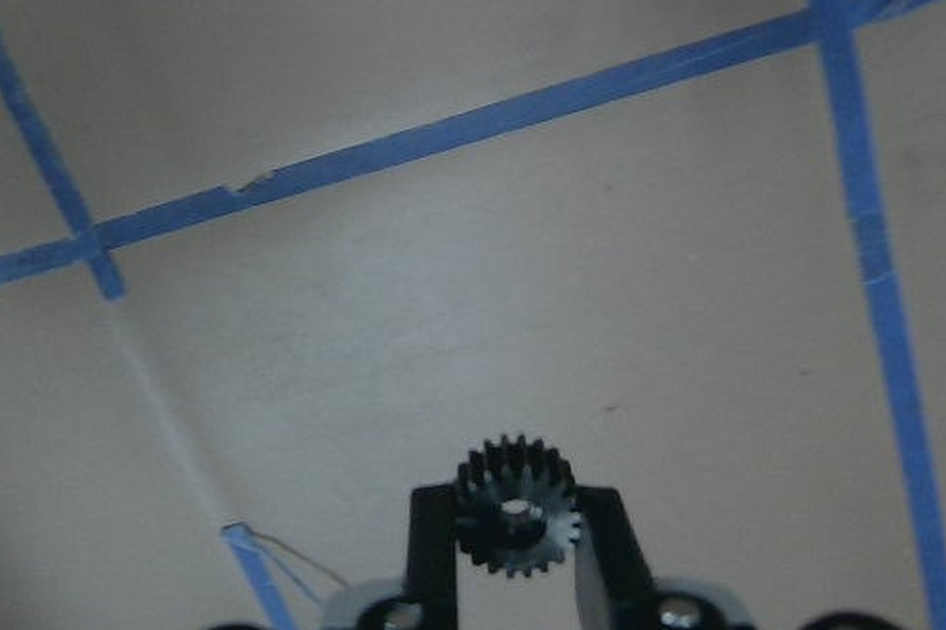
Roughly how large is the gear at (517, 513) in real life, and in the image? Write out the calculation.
Actual size ≈ 2.1 cm
Opposite edges: (514, 442), (520, 571)
Size in pixels = sqrt((520 - 514)^2 + (571 - 442)^2) = 129 px
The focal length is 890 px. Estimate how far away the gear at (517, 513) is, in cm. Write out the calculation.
Distance from the camera = focal length * actual size / size in pixels = 890 * 2.1 / 129 = 14.5 cm
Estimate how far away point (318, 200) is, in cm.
29.0
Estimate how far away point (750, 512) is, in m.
0.316
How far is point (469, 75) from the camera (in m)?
0.269
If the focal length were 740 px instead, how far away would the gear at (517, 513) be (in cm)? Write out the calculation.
Distance from the camera = focal length * actual size / size in pixels = 740 * 2.1 / 129 = 12.0 cm
